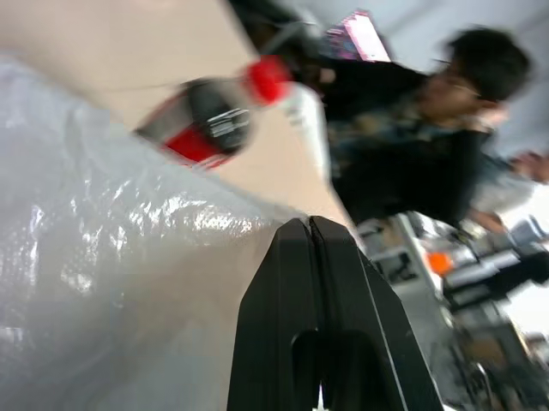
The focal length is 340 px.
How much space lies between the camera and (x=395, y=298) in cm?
6.6

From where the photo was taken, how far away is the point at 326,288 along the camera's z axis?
0.215 feet

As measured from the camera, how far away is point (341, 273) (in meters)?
0.07

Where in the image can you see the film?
(111, 282)

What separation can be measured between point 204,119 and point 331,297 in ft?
0.60

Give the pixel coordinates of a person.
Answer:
(428,129)

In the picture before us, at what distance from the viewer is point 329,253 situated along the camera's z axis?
0.237ft

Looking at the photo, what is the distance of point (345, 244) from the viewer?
0.08 metres

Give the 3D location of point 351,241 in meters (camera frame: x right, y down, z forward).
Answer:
(0.017, 0.008, 0.077)

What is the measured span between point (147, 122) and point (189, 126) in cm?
4.7

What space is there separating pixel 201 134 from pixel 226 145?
0.02 meters

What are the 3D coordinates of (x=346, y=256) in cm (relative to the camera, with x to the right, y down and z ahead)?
(1.5, 1.1, 7.2)

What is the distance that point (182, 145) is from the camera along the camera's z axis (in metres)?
0.24

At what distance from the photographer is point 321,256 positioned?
73 mm

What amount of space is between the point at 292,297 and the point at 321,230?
0.080 feet

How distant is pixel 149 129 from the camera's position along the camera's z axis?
25.0 cm
